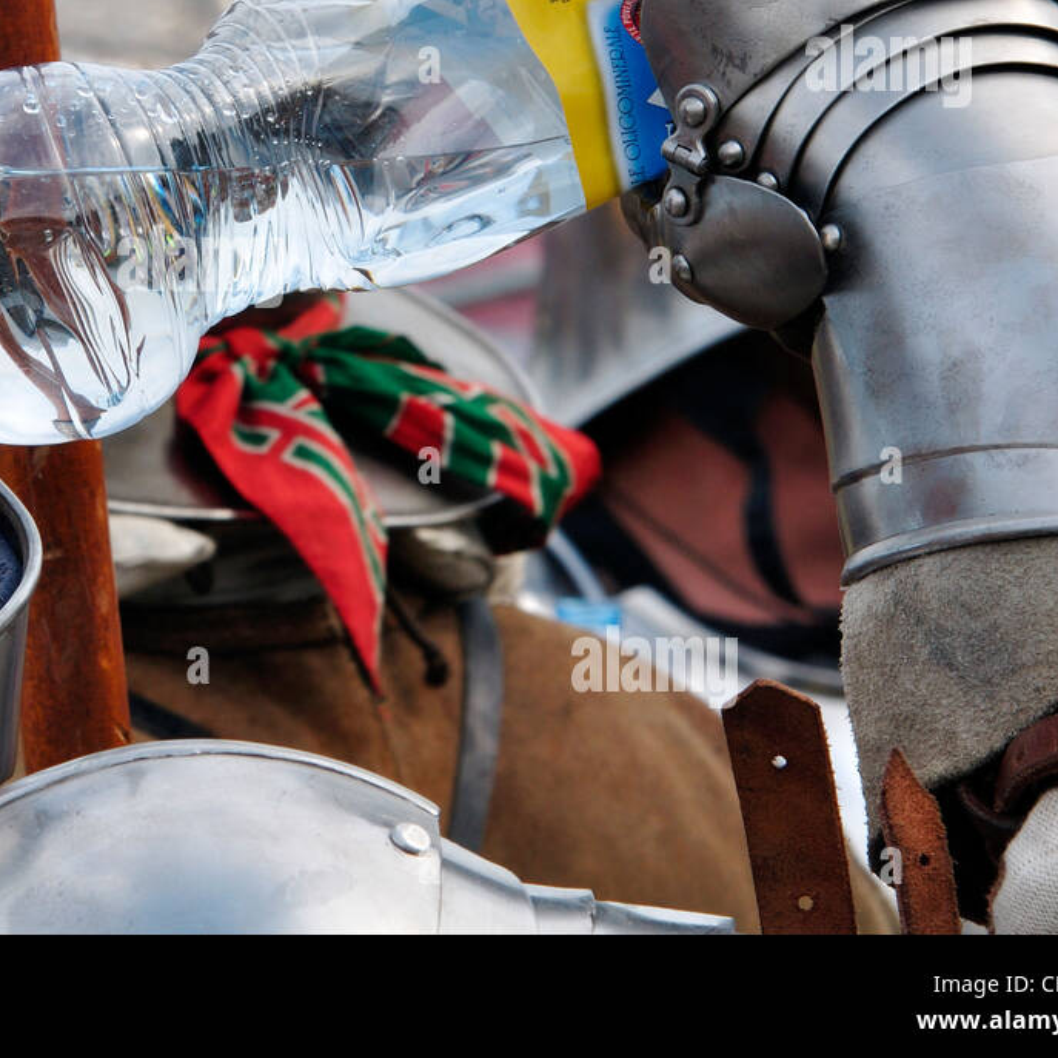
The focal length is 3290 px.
* **the red and green scarf width across:** 14.8 centimetres.
* **range to the plastic water bottle:** 96.2 centimetres.
* **the yellow bottle label/the red and green scarf closer to camera:** The yellow bottle label.
* **the wooden lance shaft depth:** 93.4 centimetres.
